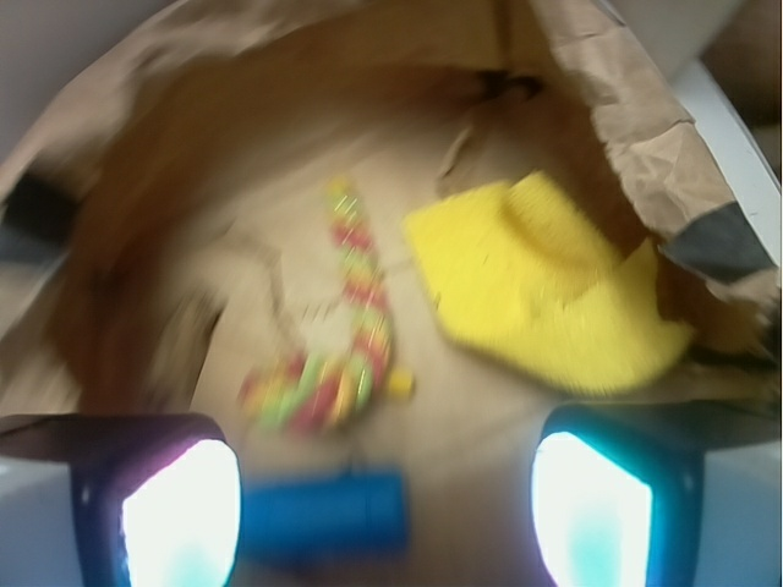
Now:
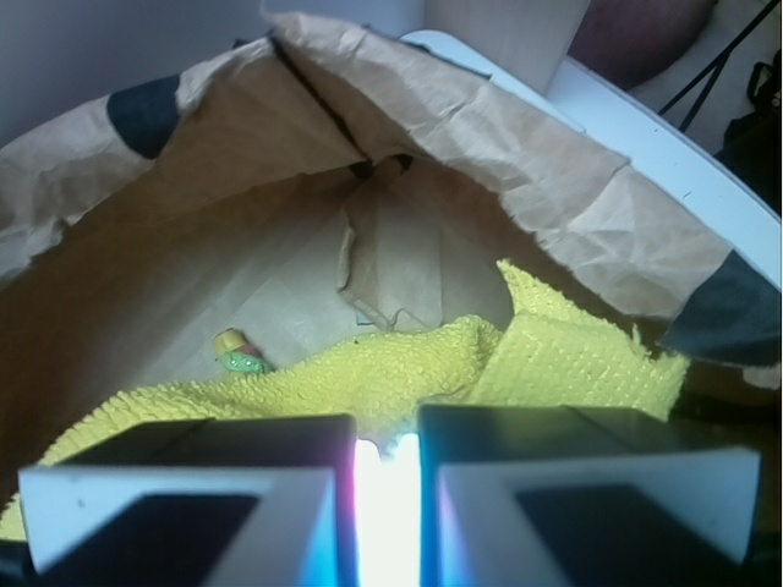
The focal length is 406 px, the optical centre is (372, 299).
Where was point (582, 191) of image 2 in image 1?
[651, 124]
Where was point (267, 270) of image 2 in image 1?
[387, 141]
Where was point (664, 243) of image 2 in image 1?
[692, 178]
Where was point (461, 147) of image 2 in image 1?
[583, 62]
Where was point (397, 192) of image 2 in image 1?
[515, 119]
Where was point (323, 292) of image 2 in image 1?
[423, 178]
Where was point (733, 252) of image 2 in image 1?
[736, 202]
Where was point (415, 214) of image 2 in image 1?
[522, 142]
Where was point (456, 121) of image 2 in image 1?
[587, 43]
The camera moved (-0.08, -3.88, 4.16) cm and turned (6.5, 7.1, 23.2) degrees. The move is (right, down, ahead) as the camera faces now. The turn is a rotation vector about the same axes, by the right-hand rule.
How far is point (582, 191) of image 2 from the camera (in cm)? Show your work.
In image 1: (651, 124)
Lens distortion: too large to triangulate
Depth ≈ 7.9 cm
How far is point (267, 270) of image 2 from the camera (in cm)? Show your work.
In image 1: (387, 141)
Lens distortion: small
Corrected for the turn = (387, 141) rotated by (-6.5, -7.1, -23.2) degrees = (285, 206)
Shift in y = 206 − 270 = -64 px
Pixels from centre = 206 − 299 = -93 px
Depth = (focal length × move down − pixels from centre × move ahead) / shift = (406 × (-3.88) − (-93) × 4.16) / (-64) = (-1575.28 − (-386.88)) / (-64) = -1188.4 / (-64) = 18.6 cm
